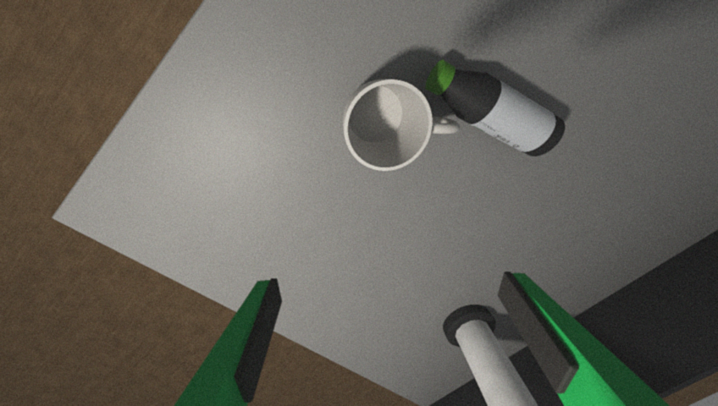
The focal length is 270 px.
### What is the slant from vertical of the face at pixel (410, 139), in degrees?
4°

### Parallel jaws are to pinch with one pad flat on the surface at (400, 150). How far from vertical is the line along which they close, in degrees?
86°

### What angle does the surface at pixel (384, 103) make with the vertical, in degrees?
90°

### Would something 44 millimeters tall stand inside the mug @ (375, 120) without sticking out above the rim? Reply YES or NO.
YES

